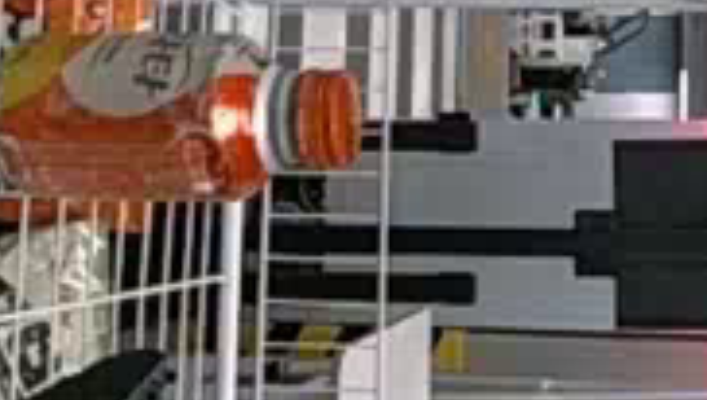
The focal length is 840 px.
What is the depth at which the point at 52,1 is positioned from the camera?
1.769ft

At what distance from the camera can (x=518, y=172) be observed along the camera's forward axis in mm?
2138

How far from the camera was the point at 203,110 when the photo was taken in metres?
0.308

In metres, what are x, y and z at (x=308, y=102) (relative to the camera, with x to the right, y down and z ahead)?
(-0.015, -0.036, 0.314)

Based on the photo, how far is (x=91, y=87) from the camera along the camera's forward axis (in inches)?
12.51

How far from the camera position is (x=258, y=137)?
315 mm

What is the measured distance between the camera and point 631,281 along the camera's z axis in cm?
140.5

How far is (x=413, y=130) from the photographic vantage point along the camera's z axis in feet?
5.564

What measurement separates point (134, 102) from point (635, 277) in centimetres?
123.5

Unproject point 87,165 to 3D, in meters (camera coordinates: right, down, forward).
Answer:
(-0.094, -0.014, 0.326)

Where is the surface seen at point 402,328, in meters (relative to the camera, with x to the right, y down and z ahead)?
(0.091, 0.223, 1.505)

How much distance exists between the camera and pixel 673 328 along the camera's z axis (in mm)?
1406

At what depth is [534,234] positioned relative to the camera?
1.366 m

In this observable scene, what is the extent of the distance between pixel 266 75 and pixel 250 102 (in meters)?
0.013

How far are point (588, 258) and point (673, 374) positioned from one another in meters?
0.813

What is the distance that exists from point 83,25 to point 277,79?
10.28 inches
